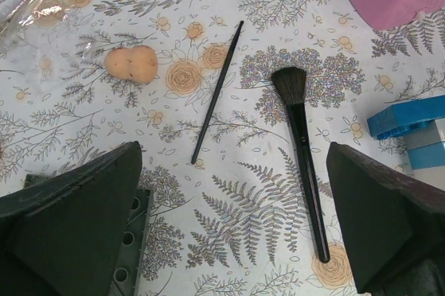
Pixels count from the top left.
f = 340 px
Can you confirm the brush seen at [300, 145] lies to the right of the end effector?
Yes
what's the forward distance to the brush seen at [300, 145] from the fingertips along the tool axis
Close to 108 millimetres.
